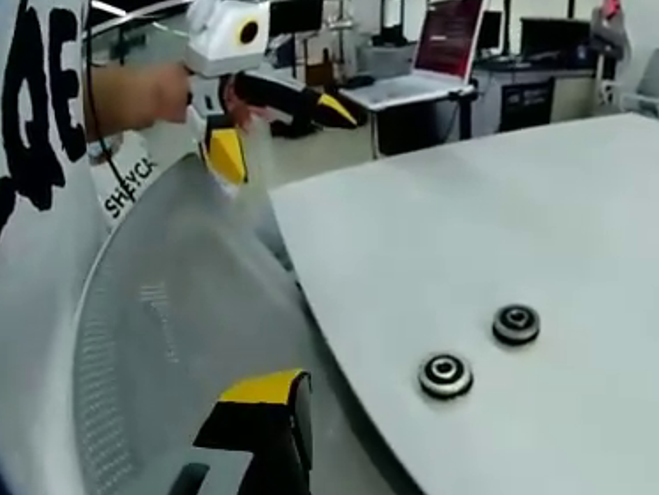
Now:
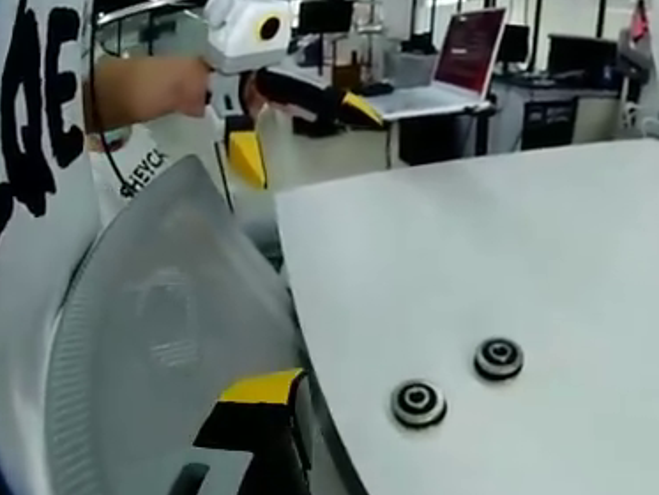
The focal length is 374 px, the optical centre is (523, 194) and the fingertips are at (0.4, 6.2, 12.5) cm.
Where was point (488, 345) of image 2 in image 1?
[505, 312]
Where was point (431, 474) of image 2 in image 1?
[463, 442]
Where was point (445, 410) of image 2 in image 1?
[472, 380]
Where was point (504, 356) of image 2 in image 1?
[521, 321]
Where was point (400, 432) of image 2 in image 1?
[428, 403]
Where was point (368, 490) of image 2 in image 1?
[402, 463]
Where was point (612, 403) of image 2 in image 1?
[628, 360]
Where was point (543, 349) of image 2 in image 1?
[556, 313]
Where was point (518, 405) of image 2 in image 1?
[539, 370]
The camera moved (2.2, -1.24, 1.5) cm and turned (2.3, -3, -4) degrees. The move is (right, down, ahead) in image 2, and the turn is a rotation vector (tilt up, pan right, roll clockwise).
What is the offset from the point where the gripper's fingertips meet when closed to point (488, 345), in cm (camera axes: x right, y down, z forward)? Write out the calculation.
Same point in image 1: (505, 312)
Lens distortion: small
Without the rotation = (505, 312) rotated by (-2.3, 3, 4) degrees = (516, 328)
Disparity in x = 516 − 488 = 28 px
Pixels from centre = 516 − 523 = -7 px
Depth = (focal length × move right − pixels from centre × move ahead) / disparity = (374 × 2.2 − (-7) × 1.5) / 28 = (822.8 − (-10.5)) / 28 = 833.3 / 28 = 29.8 cm
Right of the camera ≈ -3.0 cm
Down from the camera ≈ 12.8 cm
Offset = (right, down, depth) − fingertips = (-3.0, 12.8, 29.8) − (0.4, 6.2, 12.5) = (-3.4, 6.6, 17.3) cm
Between the fingers? no
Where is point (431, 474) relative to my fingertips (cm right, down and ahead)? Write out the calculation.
Same point in image 1: (463, 442)
Lens distortion: too large to triangulate
Depth by eye ≈ 20.1 cm
Right of the camera ≈ -6.4 cm
Down from the camera ≈ 19.5 cm
Offset = (right, down, depth) − fingertips = (-6.4, 19.5, 20.1) − (0.4, 6.2, 12.5) = (-6.8, 13.3, 7.6) cm
Between the fingers? no
